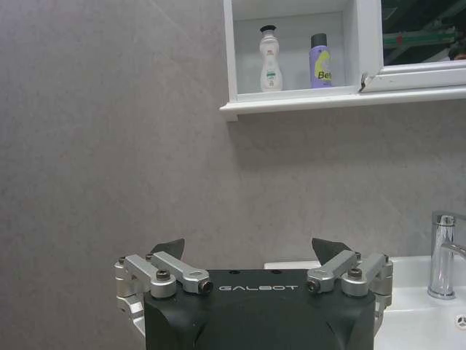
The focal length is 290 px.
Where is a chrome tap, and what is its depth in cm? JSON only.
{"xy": [444, 220], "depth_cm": 60.8}
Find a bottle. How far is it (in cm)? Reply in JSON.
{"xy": [271, 76], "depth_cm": 62.1}
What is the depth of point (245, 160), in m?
0.721
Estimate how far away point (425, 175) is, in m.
0.695
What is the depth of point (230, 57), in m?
0.595
